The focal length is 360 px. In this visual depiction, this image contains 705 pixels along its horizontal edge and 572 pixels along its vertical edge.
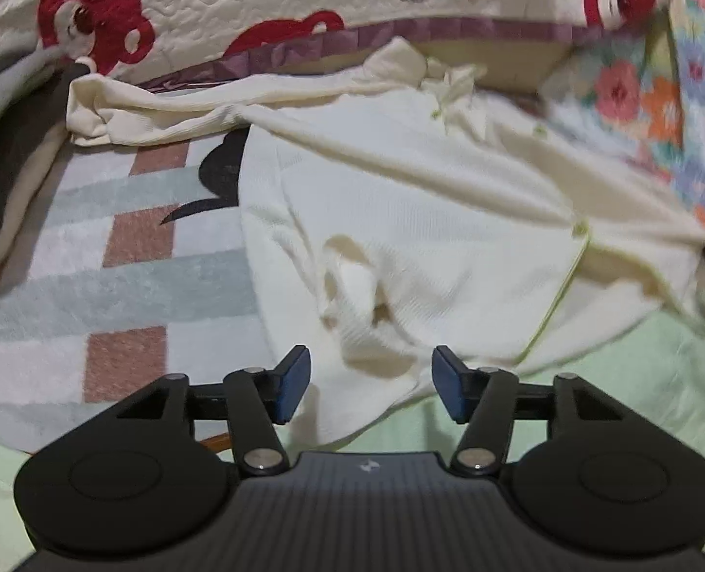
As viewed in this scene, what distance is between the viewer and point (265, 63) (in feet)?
1.581

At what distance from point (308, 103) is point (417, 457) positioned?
49.2 centimetres

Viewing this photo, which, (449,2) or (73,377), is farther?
(449,2)

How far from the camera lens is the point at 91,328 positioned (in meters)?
0.226

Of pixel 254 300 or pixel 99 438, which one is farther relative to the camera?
pixel 254 300

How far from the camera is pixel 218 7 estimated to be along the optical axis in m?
0.385

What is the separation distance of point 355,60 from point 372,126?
0.674ft

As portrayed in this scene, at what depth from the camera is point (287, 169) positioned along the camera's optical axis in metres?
0.336

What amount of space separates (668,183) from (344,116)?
0.696 m

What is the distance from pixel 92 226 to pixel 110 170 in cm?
9.5

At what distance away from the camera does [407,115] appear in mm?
450

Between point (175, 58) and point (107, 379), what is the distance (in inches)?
18.93

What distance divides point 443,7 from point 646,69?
536mm

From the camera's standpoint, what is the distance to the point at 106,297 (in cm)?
24.5

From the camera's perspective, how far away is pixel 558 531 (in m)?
0.040

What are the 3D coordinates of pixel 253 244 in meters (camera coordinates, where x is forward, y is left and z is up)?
(0.286, 0.081, 0.033)

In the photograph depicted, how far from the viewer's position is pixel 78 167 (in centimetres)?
33.6

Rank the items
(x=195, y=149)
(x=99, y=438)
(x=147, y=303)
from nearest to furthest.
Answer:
(x=99, y=438)
(x=147, y=303)
(x=195, y=149)

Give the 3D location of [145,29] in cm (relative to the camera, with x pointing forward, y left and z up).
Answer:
(37.0, 31.9, 37.9)

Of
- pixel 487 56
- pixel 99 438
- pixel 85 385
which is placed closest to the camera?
pixel 99 438

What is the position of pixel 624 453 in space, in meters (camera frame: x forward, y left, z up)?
(0.053, -0.055, -0.036)

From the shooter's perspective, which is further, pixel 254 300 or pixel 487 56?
pixel 487 56

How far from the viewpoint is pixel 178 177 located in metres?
0.340
